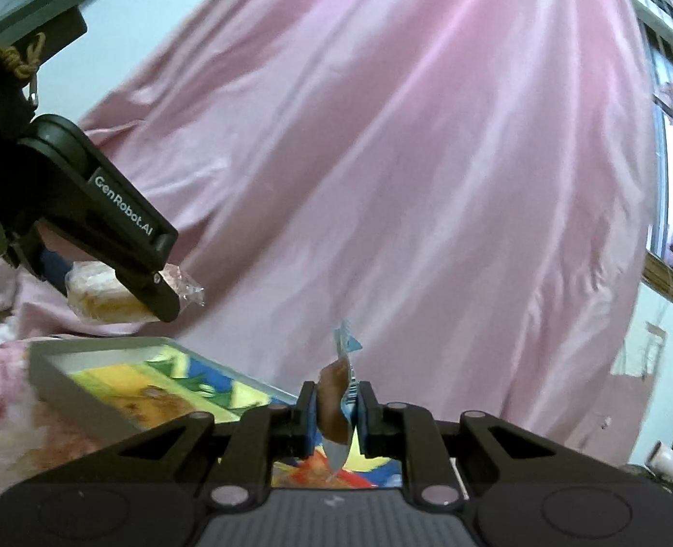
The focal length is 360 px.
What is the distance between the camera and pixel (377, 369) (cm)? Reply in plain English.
Pixel (377, 369) has a depth from the camera of 50.6 cm.

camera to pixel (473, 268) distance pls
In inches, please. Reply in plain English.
In camera coordinates, pixel (473, 268) has a depth of 20.5 in.

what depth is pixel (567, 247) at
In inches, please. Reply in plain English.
Relative to the camera, pixel (567, 247) sits at a depth of 23.3 in.

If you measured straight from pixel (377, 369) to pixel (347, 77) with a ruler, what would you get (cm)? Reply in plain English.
The Euclidean distance from pixel (377, 369) to pixel (347, 77) measures 45.1 cm.

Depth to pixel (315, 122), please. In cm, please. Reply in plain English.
The range from the camera to pixel (315, 122) is 50.2 cm.

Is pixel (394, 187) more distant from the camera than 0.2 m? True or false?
True

